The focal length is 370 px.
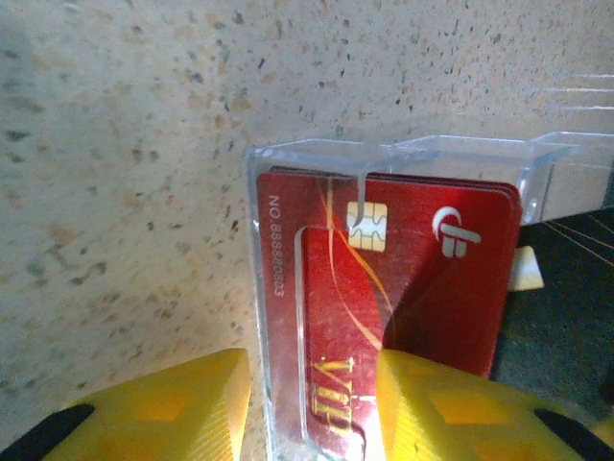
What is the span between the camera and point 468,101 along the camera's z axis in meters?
0.16

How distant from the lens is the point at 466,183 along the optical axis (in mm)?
72

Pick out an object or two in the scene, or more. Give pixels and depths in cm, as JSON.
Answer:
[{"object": "red cards", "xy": [422, 278], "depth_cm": 8.1}]

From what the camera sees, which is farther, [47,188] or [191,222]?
[191,222]

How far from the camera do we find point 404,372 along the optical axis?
0.07 m

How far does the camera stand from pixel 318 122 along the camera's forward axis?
10.1 cm

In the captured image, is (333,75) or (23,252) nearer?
(23,252)

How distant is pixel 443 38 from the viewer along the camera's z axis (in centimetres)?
13.3

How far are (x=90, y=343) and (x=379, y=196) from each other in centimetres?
6.6

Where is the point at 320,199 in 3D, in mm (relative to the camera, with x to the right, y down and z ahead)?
(3, -7, 84)

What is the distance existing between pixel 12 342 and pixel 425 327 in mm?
81

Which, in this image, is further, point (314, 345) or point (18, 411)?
point (314, 345)

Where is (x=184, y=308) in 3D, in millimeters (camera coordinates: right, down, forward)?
(-29, 19, 88)

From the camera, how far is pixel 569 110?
26.8 centimetres

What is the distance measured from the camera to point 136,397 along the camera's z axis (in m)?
0.07

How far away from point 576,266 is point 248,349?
8.4cm

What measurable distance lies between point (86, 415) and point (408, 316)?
0.213 ft

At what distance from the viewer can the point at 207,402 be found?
64 millimetres
